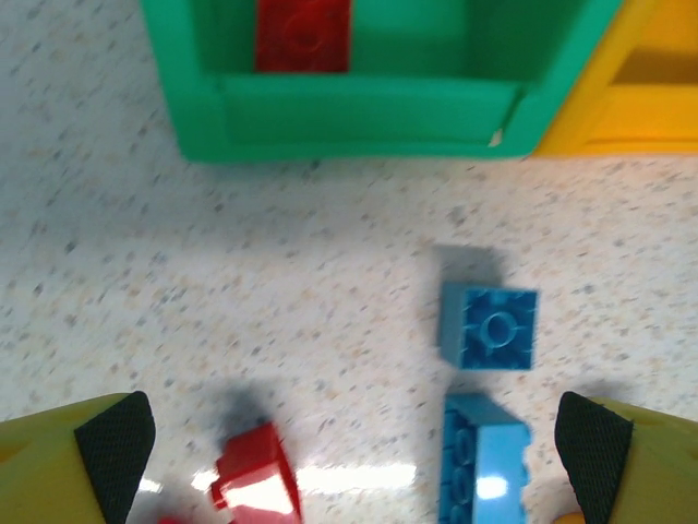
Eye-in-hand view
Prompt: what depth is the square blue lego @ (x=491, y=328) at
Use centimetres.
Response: The square blue lego @ (x=491, y=328) sits about 16.6 centimetres away.

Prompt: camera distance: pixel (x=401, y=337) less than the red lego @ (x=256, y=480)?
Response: no

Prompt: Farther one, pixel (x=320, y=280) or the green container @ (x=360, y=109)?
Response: Pixel (x=320, y=280), by depth.

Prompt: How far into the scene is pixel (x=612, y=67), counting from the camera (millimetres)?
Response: Maybe 126 millimetres.

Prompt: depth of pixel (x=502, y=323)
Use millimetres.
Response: Pixel (x=502, y=323) sits about 165 millimetres away.

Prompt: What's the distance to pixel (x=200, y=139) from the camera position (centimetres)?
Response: Its depth is about 12.6 centimetres.

